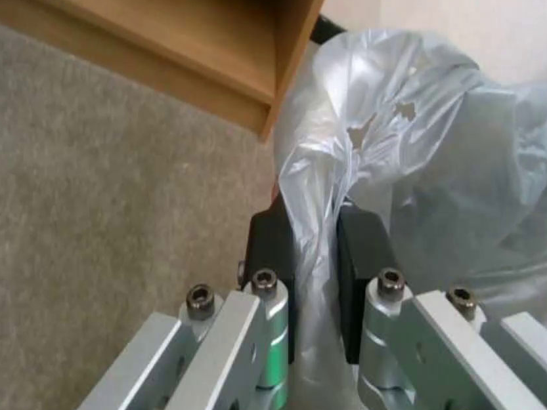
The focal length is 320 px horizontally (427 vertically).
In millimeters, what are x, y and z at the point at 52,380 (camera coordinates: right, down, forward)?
(-200, 119, 293)

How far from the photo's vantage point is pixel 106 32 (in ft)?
1.383

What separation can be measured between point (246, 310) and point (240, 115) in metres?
0.440

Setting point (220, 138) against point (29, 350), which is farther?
point (220, 138)

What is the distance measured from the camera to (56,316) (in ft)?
1.028

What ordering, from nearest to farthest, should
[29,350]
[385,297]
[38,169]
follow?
1. [385,297]
2. [29,350]
3. [38,169]

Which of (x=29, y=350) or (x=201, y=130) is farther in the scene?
(x=201, y=130)

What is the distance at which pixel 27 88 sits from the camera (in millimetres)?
395

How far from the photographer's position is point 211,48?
1.536ft

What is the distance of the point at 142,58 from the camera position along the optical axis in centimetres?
44.3

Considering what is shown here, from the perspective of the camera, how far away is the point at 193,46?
0.454 metres

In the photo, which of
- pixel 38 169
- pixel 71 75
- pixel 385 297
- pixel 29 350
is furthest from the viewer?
pixel 71 75

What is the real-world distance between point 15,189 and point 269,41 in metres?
0.383

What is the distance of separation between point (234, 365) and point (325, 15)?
75.4 cm

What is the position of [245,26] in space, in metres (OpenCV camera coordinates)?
(-0.045, -0.222, 0.529)

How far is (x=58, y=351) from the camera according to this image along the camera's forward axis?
0.303m

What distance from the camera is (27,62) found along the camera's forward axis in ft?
1.345

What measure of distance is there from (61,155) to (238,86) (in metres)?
0.232

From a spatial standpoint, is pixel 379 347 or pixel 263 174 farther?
pixel 263 174

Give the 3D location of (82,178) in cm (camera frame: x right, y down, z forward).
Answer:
(-22.2, -2.4, 37.6)

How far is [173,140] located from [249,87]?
0.123 m

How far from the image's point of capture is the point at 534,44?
76.7 cm

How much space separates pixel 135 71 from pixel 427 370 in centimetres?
47.6
